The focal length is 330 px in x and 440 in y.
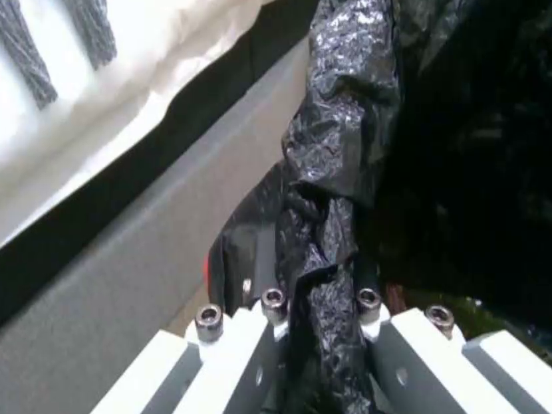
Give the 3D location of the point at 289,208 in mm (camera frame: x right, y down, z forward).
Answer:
(5, 1, 114)

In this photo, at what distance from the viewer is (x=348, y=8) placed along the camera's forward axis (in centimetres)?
13.1

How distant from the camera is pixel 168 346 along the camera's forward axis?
0.287 ft

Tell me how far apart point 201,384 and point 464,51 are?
0.16m

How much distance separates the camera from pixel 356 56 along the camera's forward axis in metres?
0.12

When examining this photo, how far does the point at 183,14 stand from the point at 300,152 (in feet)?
1.00

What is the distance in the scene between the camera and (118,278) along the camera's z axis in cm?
39.5

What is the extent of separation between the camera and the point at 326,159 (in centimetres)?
11.3

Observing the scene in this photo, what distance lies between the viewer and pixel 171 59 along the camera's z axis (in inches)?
14.43

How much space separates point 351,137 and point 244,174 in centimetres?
50.6

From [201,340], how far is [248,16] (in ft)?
1.61

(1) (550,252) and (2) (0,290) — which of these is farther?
(2) (0,290)

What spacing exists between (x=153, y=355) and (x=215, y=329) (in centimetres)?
1.8

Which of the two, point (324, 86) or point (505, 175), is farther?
point (505, 175)

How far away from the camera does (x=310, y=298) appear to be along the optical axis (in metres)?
0.10

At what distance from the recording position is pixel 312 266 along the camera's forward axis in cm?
10.3

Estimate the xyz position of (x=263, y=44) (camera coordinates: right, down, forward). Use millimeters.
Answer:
(-25, -241, 654)

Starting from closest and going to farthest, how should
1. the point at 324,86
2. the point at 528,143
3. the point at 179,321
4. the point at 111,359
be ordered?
the point at 324,86 < the point at 528,143 < the point at 111,359 < the point at 179,321

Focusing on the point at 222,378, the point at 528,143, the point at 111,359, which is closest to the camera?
the point at 222,378

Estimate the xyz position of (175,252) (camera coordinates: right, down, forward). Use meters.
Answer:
(-0.149, 0.051, 0.483)

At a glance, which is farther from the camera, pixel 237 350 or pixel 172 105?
pixel 172 105

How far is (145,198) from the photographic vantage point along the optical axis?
0.42m

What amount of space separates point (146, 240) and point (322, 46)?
35.9 centimetres
